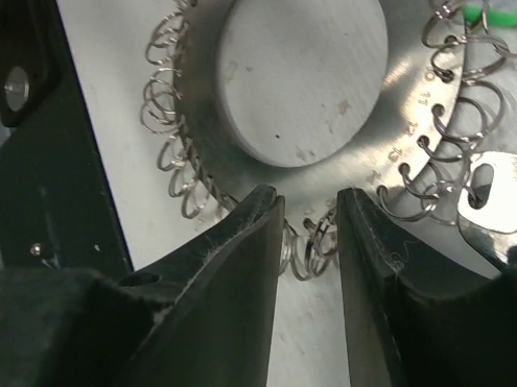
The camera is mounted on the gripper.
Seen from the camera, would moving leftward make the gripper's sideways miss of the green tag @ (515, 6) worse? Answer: yes
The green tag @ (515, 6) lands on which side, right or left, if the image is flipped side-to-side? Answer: left
